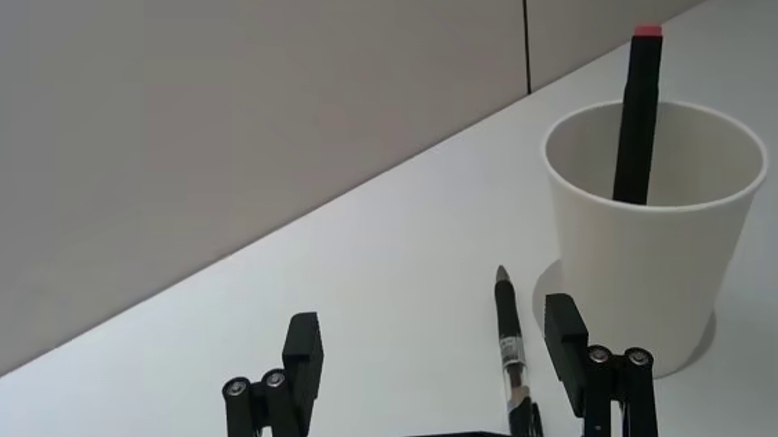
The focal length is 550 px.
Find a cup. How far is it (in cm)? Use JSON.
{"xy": [644, 266], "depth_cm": 21.5}
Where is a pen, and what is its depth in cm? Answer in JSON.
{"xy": [640, 90], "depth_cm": 24.8}
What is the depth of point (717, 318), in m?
0.279
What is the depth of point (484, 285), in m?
0.333
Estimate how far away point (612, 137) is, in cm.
27.0
